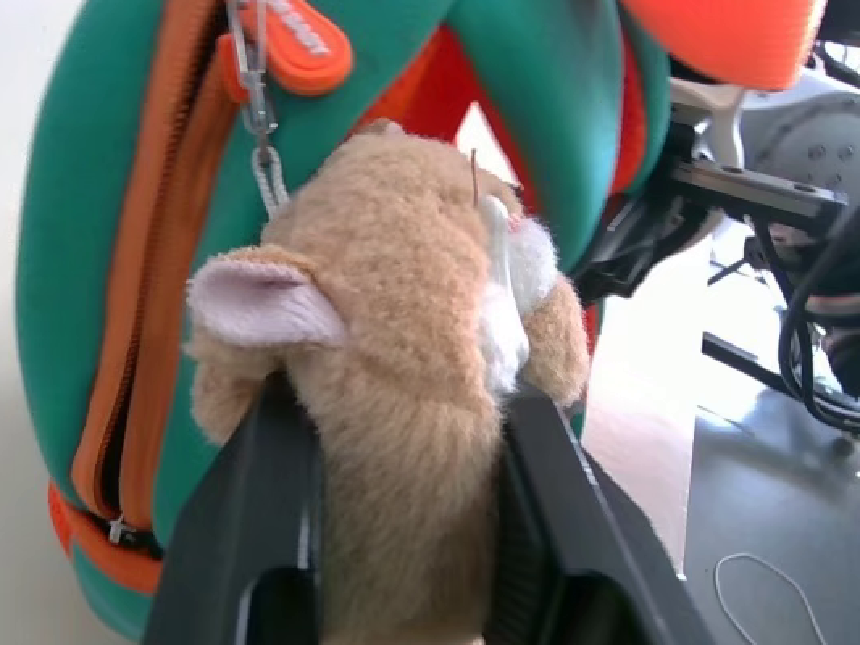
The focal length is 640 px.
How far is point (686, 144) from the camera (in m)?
0.185
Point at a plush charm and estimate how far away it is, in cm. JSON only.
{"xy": [394, 432], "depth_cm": 6.9}
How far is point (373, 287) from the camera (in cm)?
7.4
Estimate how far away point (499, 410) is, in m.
0.073
